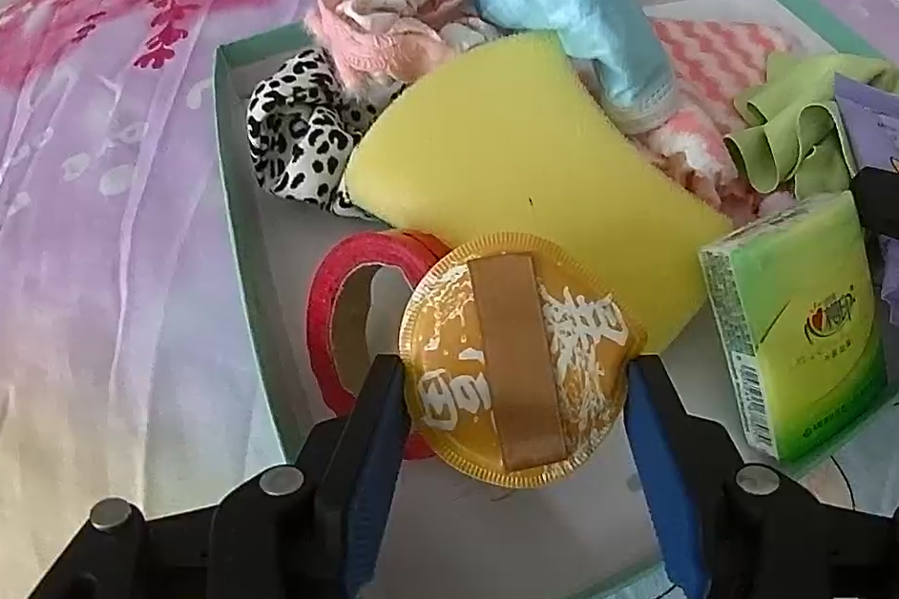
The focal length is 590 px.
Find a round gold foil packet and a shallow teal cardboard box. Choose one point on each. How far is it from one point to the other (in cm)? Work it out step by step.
Round gold foil packet: pixel (591, 338), depth ~ 12.0 cm
Shallow teal cardboard box: pixel (474, 566), depth ~ 13.4 cm
Difference in the image plane ~ 7.0 cm
Depth difference = 13.4 - 12.0 = 1.4 cm
Total distance = sqrt(difference in the image plane**2 + depth difference**2) = sqrt(7.0**2 + 1.4**2) = 7.1 cm
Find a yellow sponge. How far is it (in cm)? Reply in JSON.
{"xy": [501, 139], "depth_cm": 15.6}
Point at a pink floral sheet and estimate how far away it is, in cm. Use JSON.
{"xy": [55, 144], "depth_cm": 21.8}
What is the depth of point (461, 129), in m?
0.155
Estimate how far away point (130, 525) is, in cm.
6.2
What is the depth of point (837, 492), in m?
0.147
